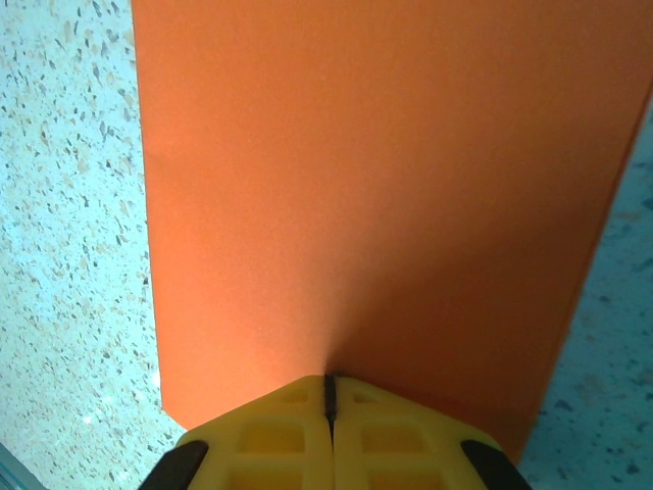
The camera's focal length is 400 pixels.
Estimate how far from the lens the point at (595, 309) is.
6.1 cm
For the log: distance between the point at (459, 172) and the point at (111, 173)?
9.7 cm
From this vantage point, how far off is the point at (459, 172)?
6.4 cm
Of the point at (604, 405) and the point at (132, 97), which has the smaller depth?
The point at (604, 405)
